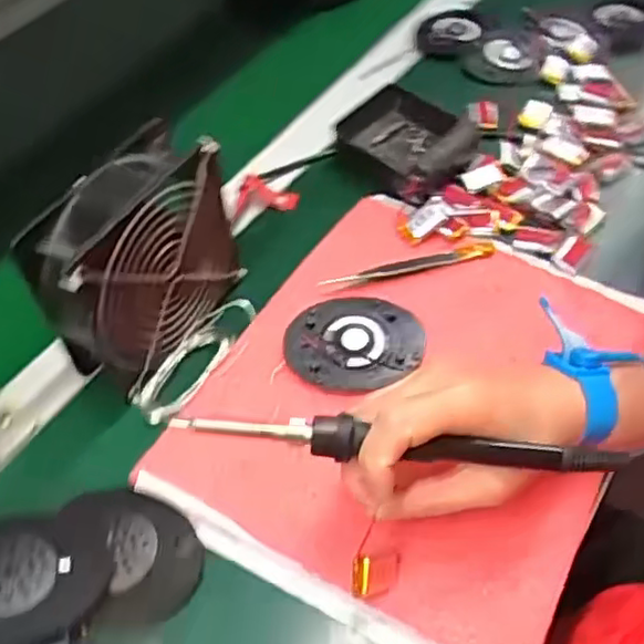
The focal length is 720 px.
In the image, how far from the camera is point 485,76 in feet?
2.203

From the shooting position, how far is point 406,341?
1.486ft

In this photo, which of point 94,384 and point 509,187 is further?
point 509,187

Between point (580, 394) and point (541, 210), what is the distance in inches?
8.11

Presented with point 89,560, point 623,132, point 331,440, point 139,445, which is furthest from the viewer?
point 623,132

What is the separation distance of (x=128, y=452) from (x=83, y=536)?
5.8 centimetres

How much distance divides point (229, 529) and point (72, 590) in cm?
8.3

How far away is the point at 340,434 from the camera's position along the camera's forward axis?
328 millimetres

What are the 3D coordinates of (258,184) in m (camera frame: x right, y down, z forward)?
(-0.048, -0.105, 0.558)

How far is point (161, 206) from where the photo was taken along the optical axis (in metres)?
0.398

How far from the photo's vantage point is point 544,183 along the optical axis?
54.9 centimetres

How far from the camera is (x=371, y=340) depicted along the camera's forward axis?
1.478ft

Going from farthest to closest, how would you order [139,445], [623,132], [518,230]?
[623,132] → [518,230] → [139,445]

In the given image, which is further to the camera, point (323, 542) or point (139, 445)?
point (139, 445)

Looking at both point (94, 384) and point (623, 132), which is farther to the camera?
point (623, 132)

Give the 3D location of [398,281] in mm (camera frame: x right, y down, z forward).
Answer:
(52, -27, 488)

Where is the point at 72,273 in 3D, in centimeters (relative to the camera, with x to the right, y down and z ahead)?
(-12.1, -2.3, 35.8)

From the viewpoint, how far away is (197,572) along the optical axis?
38.5 cm

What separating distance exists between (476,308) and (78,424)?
26.3cm

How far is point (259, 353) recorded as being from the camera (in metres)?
0.448

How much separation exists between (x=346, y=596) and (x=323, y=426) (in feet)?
0.325

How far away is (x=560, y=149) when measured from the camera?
1.896 ft

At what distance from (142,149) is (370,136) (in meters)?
0.218
